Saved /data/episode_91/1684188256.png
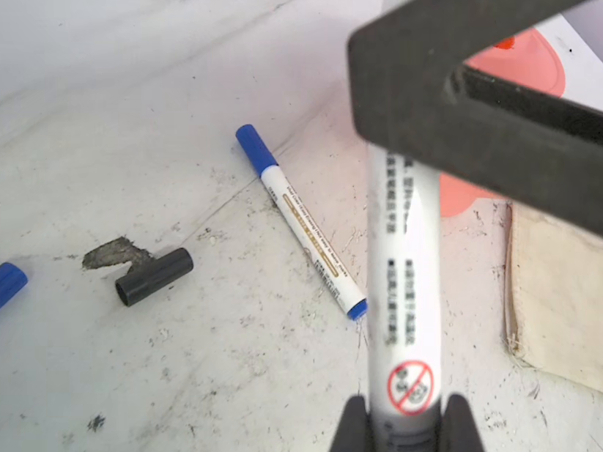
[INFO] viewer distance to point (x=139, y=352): 10.5 inches
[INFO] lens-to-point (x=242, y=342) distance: 11.0 inches
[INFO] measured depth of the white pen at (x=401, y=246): 3.4 inches
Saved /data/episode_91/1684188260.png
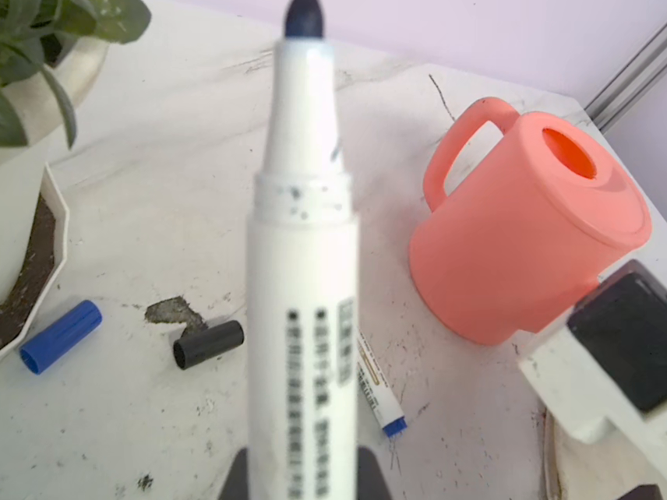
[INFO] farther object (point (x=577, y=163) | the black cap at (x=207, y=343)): point (x=577, y=163)
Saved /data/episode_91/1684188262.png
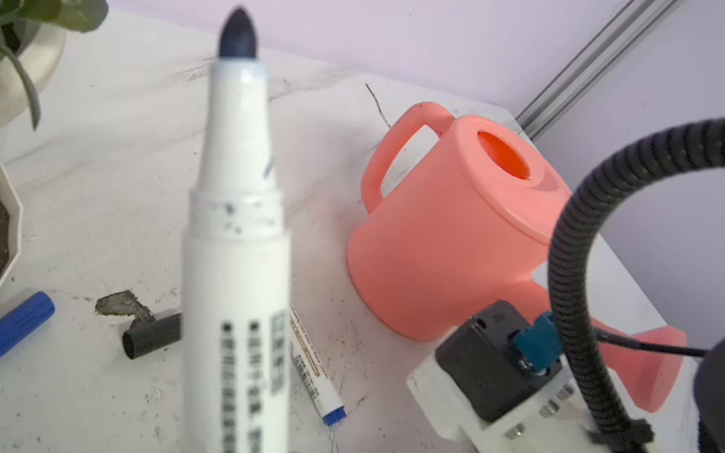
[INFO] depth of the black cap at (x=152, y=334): 9.7 inches
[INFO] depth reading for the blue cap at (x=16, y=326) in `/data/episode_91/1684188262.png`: 8.1 inches
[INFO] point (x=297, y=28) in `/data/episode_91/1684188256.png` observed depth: 16.4 inches
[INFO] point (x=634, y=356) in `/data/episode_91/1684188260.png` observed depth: 6.3 inches
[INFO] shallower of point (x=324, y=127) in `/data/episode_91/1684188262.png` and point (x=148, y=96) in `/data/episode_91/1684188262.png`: point (x=148, y=96) in `/data/episode_91/1684188262.png`
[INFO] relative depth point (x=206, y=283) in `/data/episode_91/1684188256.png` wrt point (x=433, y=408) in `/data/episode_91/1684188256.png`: 8.0 inches
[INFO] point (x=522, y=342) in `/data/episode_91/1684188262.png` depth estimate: 8.2 inches
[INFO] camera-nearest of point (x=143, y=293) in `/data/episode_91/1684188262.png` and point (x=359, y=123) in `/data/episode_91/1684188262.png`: point (x=143, y=293) in `/data/episode_91/1684188262.png`
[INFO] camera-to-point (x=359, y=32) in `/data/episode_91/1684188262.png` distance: 21.4 inches
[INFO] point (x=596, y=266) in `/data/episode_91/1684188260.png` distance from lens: 12.2 inches
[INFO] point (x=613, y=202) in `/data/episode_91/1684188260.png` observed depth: 12.0 inches
